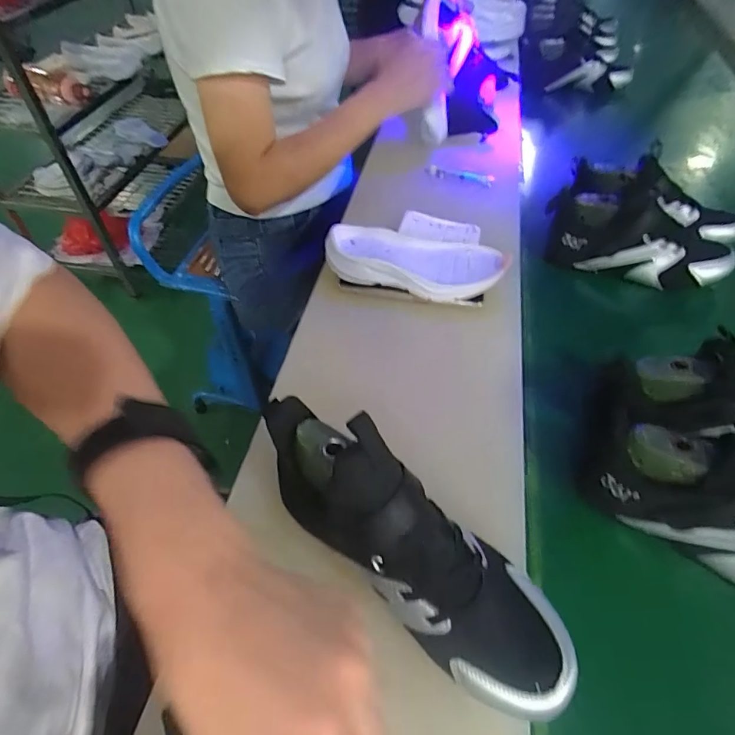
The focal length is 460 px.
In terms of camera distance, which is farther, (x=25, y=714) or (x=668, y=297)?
(x=668, y=297)

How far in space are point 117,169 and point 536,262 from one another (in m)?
1.33

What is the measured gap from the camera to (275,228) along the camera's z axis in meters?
0.79

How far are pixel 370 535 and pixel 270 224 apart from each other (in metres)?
0.64

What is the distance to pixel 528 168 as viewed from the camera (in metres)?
1.13

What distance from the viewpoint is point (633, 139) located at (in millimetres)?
1000

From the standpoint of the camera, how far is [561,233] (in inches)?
24.46

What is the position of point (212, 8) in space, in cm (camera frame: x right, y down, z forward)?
(-20.5, -47.6, 61.2)

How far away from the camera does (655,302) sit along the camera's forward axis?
0.61 metres

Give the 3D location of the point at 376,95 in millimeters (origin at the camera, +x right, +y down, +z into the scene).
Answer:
(11, -362, 615)

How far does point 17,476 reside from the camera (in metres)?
0.37

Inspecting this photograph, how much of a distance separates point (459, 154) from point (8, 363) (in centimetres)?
66.8

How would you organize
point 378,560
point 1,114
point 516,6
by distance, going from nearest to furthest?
point 378,560, point 516,6, point 1,114

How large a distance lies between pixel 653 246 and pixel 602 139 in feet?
1.88

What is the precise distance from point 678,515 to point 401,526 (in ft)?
0.82

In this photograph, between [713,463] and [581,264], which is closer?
[713,463]

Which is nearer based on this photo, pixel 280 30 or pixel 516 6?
pixel 280 30

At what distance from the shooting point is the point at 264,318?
2.920ft

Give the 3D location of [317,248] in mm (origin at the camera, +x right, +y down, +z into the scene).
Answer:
(-87, -206, 796)

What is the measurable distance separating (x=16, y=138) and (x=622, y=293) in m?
1.51

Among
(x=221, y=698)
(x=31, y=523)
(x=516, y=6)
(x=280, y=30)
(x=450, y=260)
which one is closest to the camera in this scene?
(x=221, y=698)

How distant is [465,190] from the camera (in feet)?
2.21

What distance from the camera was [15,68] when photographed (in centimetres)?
113.1
